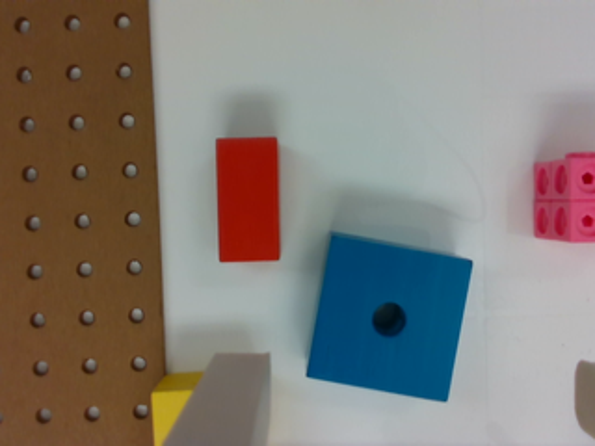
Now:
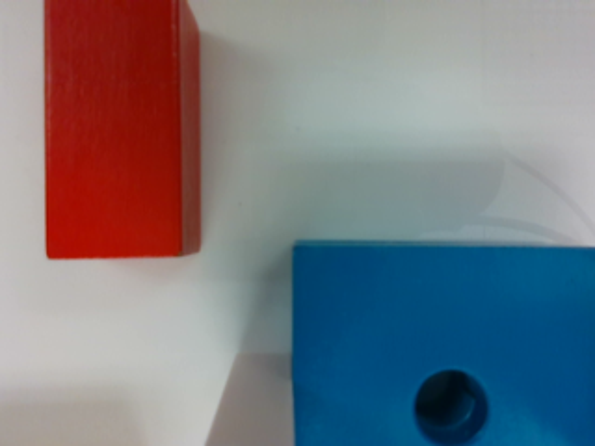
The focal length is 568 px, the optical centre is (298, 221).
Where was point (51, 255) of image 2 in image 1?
[221, 260]
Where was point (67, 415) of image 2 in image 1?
[217, 338]
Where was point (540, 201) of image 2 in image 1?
[452, 228]
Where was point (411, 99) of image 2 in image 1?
[386, 177]
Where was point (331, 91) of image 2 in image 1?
[345, 174]
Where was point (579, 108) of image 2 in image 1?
[471, 180]
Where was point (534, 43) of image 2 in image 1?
[448, 148]
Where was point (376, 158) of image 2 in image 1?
[368, 207]
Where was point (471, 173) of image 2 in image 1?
[416, 214]
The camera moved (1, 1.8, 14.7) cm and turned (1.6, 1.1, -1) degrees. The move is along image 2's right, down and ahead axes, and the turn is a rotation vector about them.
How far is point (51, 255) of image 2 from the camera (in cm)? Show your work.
In image 1: (221, 260)
Lens distortion: small
Corrected for the turn = (221, 260) rotated by (-1.6, -1.1, 1) degrees = (209, 275)
Shift in x = 209 - 51 = 158 px
Pixels from centre = 209 - 298 = -89 px
Depth = (focal length × move right - pixels from centre × move ahead) / shift = (568 × 1 - (-89) × 14.7) / 158 = (568 - (-1308.3)) / 158 = 1876.3 / 158 = 11.9 cm
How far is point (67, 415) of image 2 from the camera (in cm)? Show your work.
In image 1: (217, 338)
Lens distortion: small
Corrected for the turn = (217, 338) rotated by (-1.6, -1.1, 1) degrees = (203, 353)
Shift in x = 203 - 67 = 136 px
Pixels from centre = 203 - 298 = -95 px
Depth = (focal length × move right - pixels from centre × move ahead) / shift = (568 × 1 - (-95) × 14.7) / 136 = (568 - (-1396.5)) / 136 = 1964.5 / 136 = 14.4 cm
